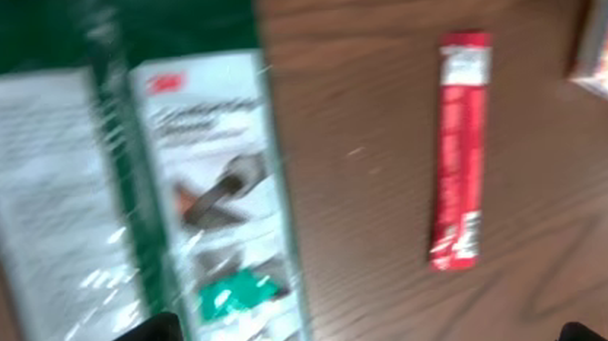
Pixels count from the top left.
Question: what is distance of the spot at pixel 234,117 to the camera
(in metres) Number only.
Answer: 0.252

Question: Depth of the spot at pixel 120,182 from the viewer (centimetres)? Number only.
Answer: 23.8

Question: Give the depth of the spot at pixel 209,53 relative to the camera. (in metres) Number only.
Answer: 0.248

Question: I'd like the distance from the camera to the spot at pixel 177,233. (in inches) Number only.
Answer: 9.7

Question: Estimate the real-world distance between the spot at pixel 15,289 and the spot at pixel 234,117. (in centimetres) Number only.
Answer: 13.2

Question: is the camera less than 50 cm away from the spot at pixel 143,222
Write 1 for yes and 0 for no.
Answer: 1

